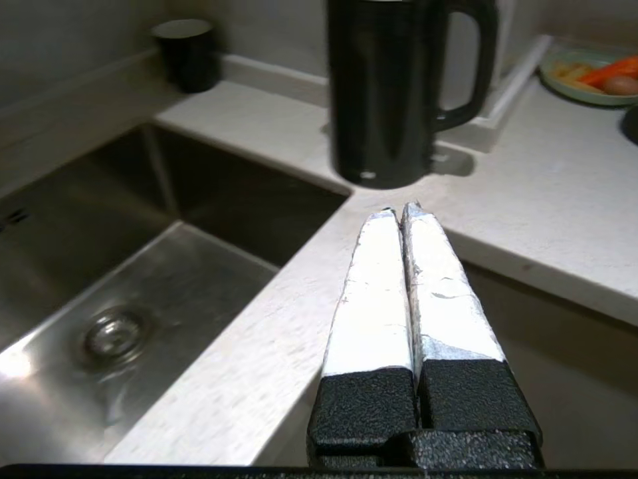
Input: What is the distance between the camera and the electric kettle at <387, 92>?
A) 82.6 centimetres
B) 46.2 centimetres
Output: B) 46.2 centimetres
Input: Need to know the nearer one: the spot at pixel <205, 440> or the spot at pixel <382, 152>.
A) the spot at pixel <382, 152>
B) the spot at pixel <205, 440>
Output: B) the spot at pixel <205, 440>
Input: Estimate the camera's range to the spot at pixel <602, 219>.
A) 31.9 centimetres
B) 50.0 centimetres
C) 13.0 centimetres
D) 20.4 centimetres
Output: B) 50.0 centimetres
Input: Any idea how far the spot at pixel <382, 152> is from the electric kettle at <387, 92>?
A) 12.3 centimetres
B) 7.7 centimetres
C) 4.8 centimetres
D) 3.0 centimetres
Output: B) 7.7 centimetres
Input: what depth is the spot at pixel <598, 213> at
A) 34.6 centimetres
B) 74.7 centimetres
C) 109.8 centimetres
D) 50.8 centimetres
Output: D) 50.8 centimetres
